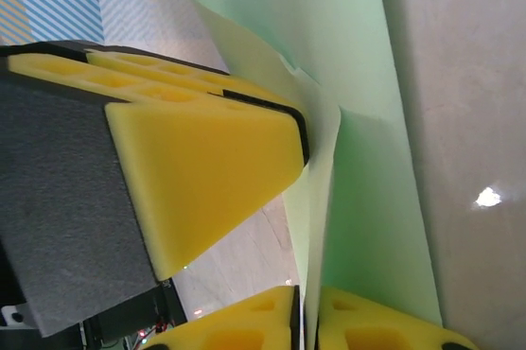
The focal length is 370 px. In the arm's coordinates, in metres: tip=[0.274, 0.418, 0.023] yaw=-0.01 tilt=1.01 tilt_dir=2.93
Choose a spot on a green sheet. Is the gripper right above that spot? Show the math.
Green sheet: at (309, 1)
Spot straight below the gripper: (336, 290)
Gap right in the picture ≈ -0.010 m
Gap up in the picture ≈ 0.072 m
Picture right, in the arm's axes = (cos(yaw), sin(yaw)) = (cos(-0.01), sin(-0.01)) = (1.000, -0.010)
Picture up, in the arm's axes = (-sin(yaw), cos(yaw)) = (0.010, 1.000)
Move = gap right × picture right + gap up × picture up = -0.010 × (1.000, -0.010) + 0.072 × (0.010, 1.000) = (-0.009, 0.072) m
Target = tip + move = (0.274, 0.418) + (-0.009, 0.072) = (0.265, 0.490) m
Distance to move = √((-0.009)² + 0.072²) = 0.073 m
Lined up (within 0.02 m)? 0.073 ≥ 0.02, so no
